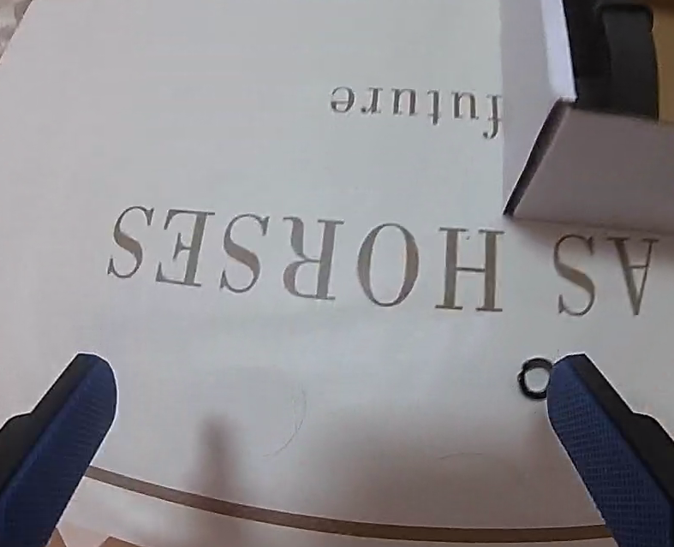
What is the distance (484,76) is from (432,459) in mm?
143

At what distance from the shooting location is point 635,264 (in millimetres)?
166

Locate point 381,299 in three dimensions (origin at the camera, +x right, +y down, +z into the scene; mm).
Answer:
(15, 9, 173)

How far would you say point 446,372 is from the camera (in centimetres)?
16.5

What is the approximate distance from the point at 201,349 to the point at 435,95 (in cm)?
12.7

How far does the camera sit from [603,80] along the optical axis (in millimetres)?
145

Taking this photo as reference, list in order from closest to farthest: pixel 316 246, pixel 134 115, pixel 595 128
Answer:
1. pixel 595 128
2. pixel 316 246
3. pixel 134 115

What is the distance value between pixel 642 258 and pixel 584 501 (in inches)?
3.40

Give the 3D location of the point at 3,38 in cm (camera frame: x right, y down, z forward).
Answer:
(-19.5, -13.0, 23.8)

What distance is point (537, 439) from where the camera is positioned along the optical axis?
0.156 metres

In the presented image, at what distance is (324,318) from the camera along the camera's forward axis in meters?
0.174

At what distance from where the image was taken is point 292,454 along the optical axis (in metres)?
0.163

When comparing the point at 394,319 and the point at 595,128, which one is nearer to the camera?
the point at 595,128

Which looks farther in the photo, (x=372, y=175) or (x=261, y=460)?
(x=372, y=175)

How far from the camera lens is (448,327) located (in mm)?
168

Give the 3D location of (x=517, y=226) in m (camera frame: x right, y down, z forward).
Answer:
(0.063, -0.015, 0.174)

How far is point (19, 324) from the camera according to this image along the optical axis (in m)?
0.184

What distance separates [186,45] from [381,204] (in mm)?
116

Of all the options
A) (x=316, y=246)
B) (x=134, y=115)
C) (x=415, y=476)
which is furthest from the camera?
(x=134, y=115)

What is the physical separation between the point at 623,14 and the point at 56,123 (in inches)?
9.22

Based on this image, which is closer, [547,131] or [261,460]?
[547,131]

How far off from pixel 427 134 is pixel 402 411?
0.099 m

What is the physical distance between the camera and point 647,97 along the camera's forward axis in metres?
0.141
